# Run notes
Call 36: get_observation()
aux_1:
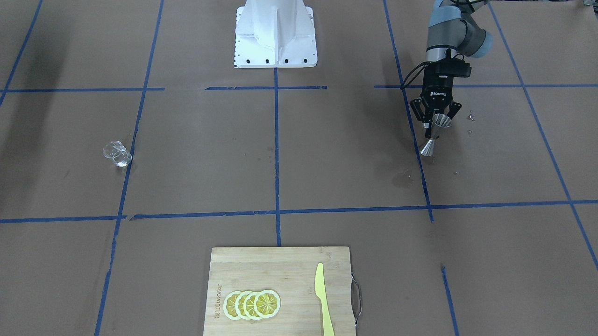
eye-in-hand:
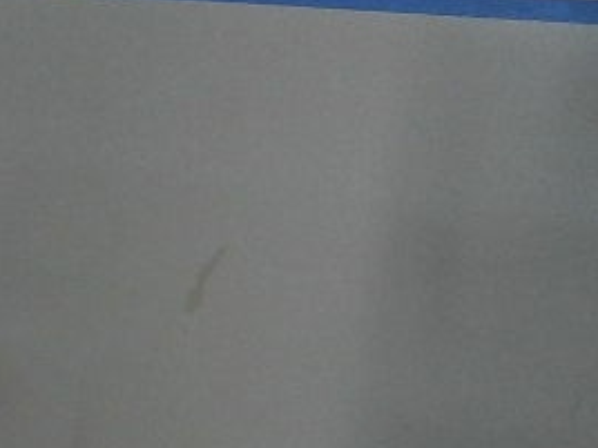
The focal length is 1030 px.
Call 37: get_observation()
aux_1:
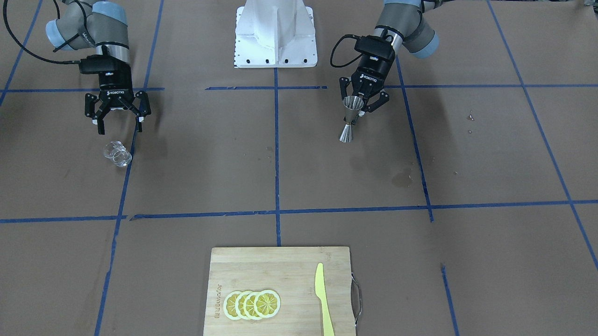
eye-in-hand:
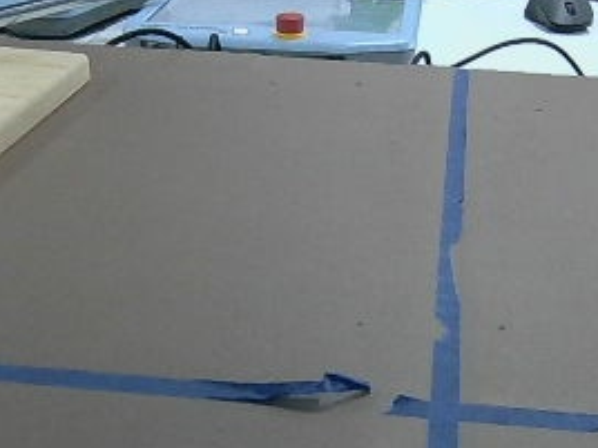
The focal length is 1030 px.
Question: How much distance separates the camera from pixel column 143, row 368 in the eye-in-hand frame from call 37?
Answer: 14.4 inches

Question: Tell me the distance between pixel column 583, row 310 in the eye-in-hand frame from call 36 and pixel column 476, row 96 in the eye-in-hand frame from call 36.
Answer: 3.7 inches

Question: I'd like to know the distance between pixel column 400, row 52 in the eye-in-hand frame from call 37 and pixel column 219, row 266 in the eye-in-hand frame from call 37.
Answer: 24.4 inches

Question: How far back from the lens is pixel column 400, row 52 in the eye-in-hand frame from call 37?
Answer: 39.9 inches

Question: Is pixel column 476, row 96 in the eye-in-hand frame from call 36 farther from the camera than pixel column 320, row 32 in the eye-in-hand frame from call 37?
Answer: no

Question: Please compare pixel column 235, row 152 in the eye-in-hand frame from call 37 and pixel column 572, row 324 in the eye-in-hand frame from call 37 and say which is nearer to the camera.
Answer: pixel column 572, row 324 in the eye-in-hand frame from call 37

